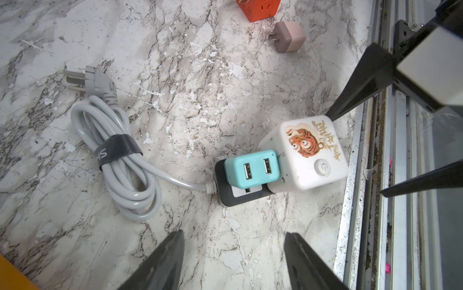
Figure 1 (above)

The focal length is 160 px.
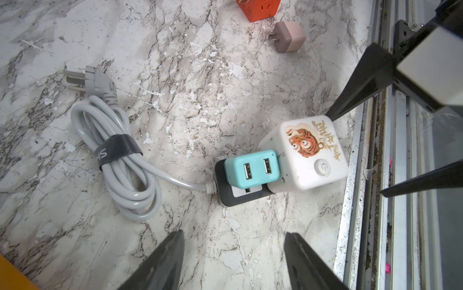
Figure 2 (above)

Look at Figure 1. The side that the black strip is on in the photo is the left.
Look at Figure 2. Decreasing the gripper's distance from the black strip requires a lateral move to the left.
